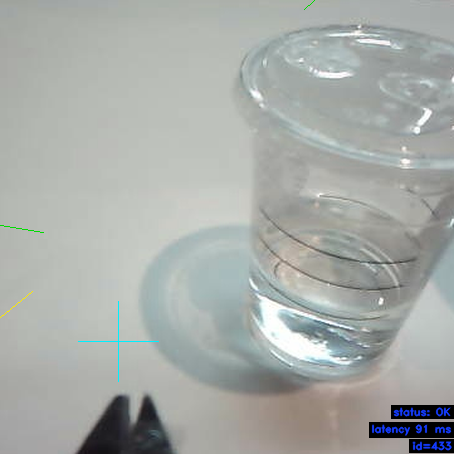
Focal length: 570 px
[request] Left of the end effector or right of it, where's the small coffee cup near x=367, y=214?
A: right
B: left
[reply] A
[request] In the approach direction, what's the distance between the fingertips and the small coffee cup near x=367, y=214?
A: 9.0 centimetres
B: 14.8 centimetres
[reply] A
